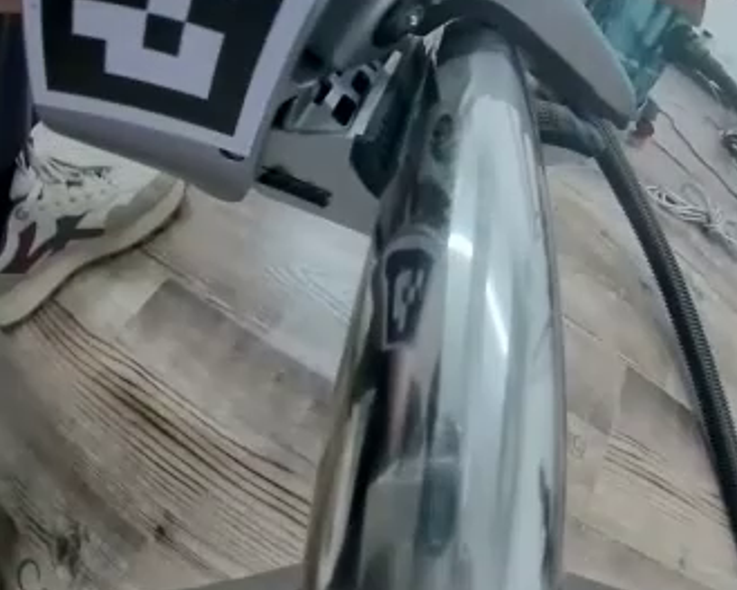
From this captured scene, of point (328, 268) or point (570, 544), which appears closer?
point (570, 544)

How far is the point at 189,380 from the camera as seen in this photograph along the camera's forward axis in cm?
28.2

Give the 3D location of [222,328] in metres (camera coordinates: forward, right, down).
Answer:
(0.314, -0.135, 0.027)

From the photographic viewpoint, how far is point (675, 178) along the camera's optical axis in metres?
0.638

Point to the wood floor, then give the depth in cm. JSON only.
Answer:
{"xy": [157, 407], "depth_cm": 26.7}

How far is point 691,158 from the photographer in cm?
76.5

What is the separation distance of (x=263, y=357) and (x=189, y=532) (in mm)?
155

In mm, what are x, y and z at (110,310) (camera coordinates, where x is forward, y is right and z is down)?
(320, -262, 2)

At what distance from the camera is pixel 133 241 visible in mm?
371

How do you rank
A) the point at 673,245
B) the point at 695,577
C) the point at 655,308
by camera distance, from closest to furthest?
the point at 695,577
the point at 655,308
the point at 673,245

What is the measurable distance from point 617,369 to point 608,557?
20.3 cm

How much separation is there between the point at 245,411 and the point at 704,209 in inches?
36.67

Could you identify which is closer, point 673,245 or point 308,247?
point 308,247

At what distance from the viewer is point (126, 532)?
0.665ft

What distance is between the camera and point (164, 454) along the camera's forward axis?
0.797 feet

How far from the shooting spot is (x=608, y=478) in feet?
0.784

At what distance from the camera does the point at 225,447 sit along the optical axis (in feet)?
0.817

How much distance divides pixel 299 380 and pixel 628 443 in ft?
1.084
